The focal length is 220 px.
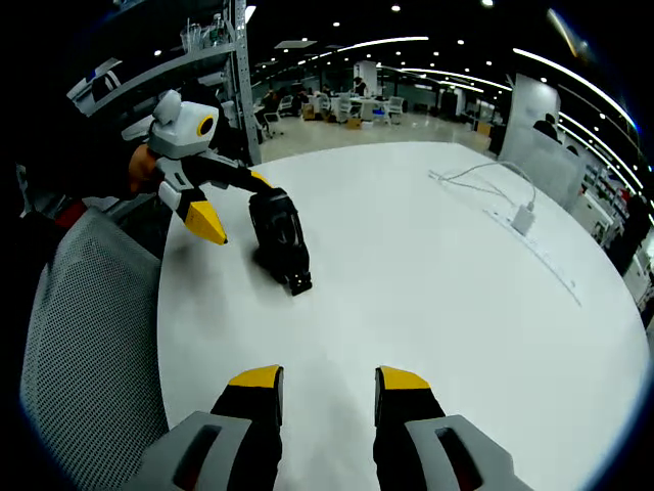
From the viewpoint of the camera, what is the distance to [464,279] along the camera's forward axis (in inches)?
9.18

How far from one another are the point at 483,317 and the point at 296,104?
5.147 meters

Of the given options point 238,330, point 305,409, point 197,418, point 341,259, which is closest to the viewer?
point 197,418

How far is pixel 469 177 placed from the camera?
480mm

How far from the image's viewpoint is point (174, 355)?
0.556ft

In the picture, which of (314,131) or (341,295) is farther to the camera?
(314,131)

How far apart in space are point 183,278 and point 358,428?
10.57 inches

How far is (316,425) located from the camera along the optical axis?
13.5 centimetres

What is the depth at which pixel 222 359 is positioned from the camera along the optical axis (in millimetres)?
173

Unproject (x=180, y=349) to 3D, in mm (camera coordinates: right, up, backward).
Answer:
(-155, -92, -176)

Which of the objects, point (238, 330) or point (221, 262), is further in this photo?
point (221, 262)

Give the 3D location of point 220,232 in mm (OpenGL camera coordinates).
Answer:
(-89, 24, -163)

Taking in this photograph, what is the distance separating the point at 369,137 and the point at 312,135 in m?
0.946

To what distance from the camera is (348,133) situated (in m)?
3.202

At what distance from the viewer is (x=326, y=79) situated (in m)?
3.656

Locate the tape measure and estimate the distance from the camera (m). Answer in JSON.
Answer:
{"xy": [277, 237], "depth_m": 0.213}

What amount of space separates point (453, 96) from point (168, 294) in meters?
6.200

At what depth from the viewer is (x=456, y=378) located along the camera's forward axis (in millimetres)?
152

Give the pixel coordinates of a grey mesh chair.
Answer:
(91,339)
